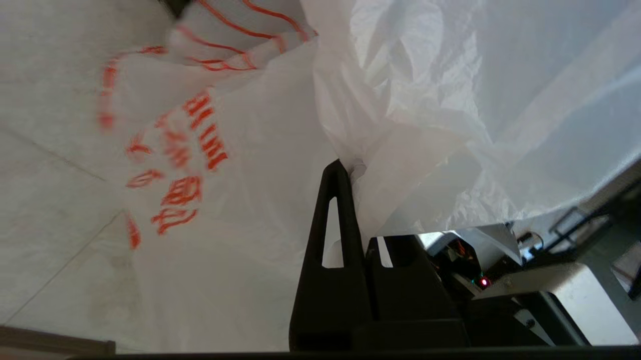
the point at (451, 250) range from camera	65 centimetres
the point at (56, 16) distance from lens	40 centimetres
the point at (572, 339) distance from viewpoint	35 centimetres
the point at (611, 298) depth from viewpoint	38 centimetres
the point at (42, 145) camera range	45 centimetres
